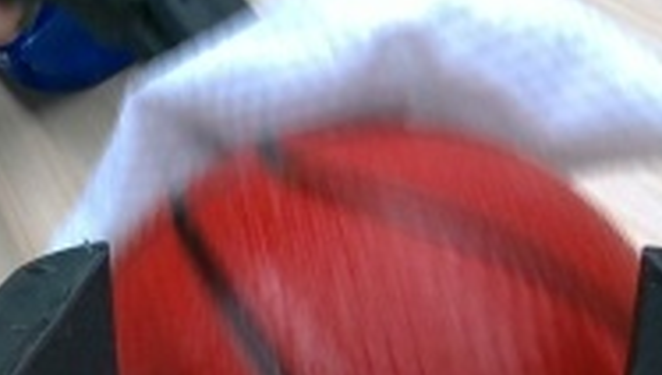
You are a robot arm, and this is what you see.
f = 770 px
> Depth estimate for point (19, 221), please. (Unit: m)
Approximately 0.284 m
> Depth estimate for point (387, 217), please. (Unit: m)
Approximately 0.122 m
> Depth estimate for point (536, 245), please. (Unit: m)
Approximately 0.105 m
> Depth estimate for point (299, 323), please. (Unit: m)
Approximately 0.113 m
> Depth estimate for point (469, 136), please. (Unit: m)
Approximately 0.143 m
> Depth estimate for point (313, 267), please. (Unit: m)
Approximately 0.118 m
